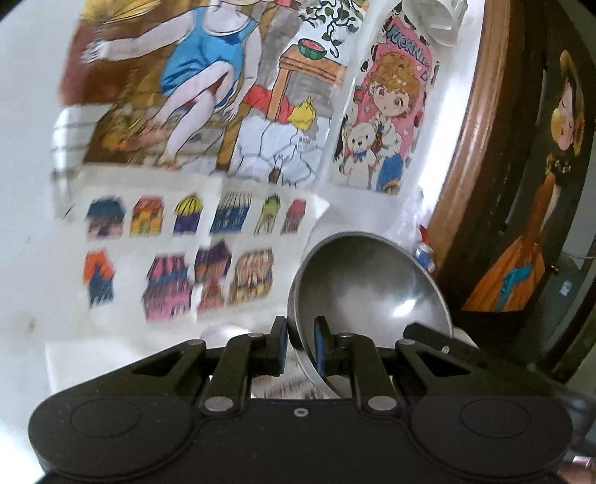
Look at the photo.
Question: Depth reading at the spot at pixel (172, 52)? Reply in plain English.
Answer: The spot at pixel (172, 52) sits 21.3 centimetres from the camera.

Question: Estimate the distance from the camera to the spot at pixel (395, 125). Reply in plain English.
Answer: The spot at pixel (395, 125) sits 50.4 centimetres from the camera.

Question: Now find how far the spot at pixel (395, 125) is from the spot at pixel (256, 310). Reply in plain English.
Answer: Measured point to point, the spot at pixel (256, 310) and the spot at pixel (395, 125) are 45.8 centimetres apart.

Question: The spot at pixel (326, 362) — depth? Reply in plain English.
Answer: From the viewpoint of this photo, the spot at pixel (326, 362) is 10.2 centimetres away.

